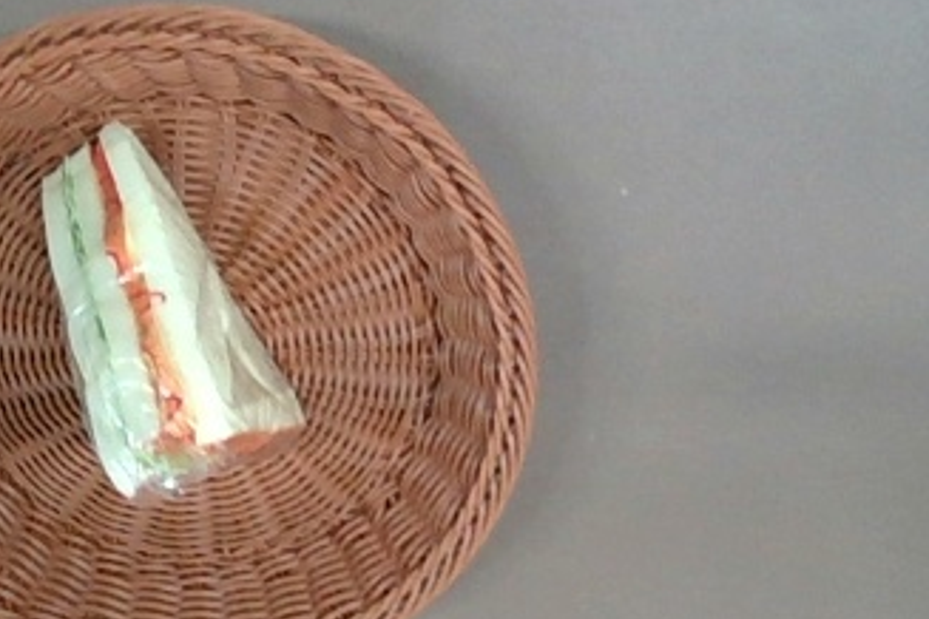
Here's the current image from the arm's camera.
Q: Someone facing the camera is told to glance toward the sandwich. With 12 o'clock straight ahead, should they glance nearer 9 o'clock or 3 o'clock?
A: 3 o'clock
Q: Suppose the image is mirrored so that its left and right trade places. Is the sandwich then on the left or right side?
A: right
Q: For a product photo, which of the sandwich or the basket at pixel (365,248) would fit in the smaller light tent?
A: the sandwich
